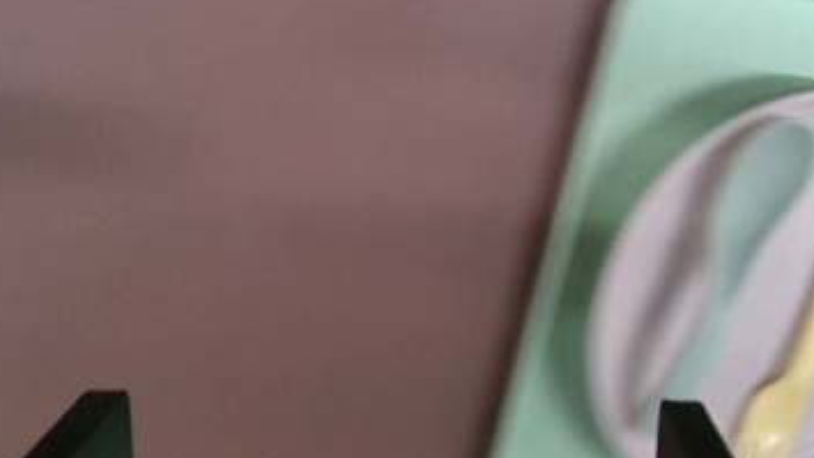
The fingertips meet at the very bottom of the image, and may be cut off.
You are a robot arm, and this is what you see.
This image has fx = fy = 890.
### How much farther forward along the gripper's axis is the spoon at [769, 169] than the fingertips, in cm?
20.6 cm.

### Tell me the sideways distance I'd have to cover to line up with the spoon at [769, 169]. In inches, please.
5.6 in to the right.

